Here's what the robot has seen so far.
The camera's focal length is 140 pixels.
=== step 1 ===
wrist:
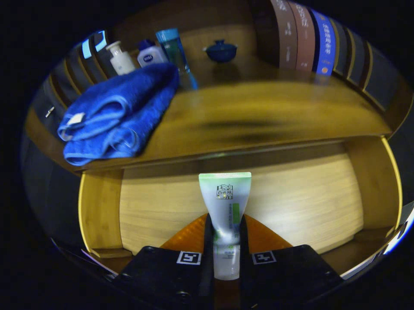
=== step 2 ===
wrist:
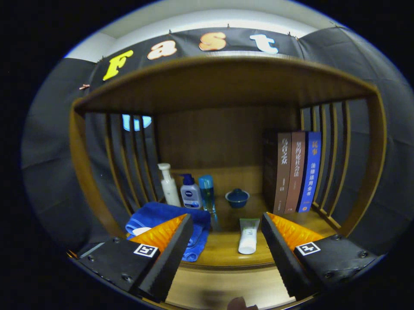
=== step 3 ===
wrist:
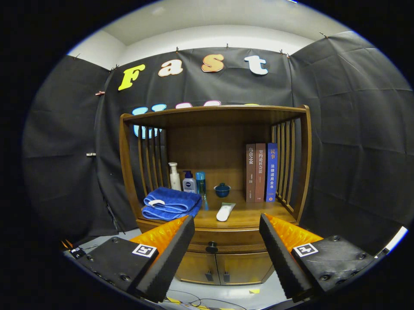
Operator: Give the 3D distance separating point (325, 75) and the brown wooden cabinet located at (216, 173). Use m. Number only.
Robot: 1.118
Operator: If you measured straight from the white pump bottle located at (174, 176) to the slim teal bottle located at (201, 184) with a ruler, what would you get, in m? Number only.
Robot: 0.125
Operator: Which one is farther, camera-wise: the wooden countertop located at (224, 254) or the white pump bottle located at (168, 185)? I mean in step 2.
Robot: white pump bottle
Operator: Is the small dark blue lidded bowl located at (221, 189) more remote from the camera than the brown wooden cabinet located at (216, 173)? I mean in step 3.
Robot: No.
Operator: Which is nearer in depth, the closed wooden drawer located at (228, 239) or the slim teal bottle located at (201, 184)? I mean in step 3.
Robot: closed wooden drawer
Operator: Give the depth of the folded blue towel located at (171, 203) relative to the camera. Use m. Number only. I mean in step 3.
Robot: 0.434
